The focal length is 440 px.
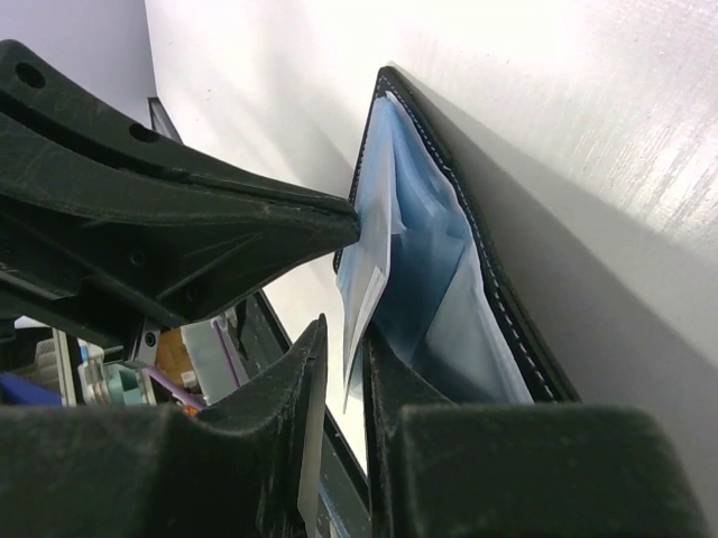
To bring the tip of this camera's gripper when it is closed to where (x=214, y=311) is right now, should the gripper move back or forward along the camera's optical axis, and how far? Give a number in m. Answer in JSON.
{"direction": "forward", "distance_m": 0.031}

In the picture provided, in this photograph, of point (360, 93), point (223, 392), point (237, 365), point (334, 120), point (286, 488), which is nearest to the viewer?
point (286, 488)

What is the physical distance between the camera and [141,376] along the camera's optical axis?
7.415ft

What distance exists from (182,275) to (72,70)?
0.550 metres

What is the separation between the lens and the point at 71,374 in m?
2.169

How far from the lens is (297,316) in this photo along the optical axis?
29.2 centimetres

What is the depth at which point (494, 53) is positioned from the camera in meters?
0.113

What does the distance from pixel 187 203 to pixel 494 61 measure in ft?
0.326

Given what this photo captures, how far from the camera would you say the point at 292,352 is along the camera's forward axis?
0.366ft

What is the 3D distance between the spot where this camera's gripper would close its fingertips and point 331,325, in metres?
0.100

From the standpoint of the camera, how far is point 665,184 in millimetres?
86

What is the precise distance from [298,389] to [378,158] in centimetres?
8.2

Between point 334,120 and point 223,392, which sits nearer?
point 334,120

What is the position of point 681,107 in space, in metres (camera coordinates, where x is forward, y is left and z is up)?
(0.081, -0.059, 0.031)

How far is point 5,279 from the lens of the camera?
128mm

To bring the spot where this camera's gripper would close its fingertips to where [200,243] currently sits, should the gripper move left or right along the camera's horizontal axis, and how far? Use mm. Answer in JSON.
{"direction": "left", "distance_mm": 52}

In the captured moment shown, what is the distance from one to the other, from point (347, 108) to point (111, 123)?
0.087m

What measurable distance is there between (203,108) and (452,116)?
12.20 inches

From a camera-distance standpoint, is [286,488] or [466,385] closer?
[286,488]

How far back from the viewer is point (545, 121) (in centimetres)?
10.5

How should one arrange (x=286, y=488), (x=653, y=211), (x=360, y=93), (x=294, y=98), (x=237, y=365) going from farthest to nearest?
(x=237, y=365) → (x=294, y=98) → (x=360, y=93) → (x=653, y=211) → (x=286, y=488)

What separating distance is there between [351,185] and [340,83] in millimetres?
42

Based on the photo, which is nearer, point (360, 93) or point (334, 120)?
point (360, 93)

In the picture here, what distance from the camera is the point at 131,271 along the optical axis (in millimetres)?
153

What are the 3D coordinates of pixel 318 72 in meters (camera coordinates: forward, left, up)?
(0.194, 0.019, 0.088)

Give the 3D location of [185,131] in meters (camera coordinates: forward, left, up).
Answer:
(0.462, 0.186, 0.148)

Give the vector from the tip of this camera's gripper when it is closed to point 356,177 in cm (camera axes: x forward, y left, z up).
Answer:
(2.7, -0.4, 5.7)
